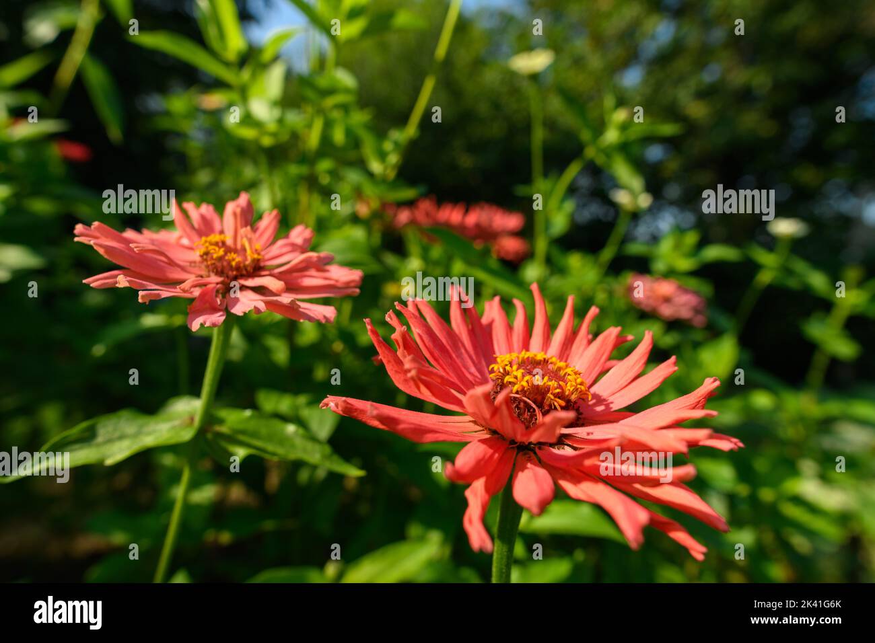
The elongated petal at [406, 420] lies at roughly 13.8 centimetres from the camera.
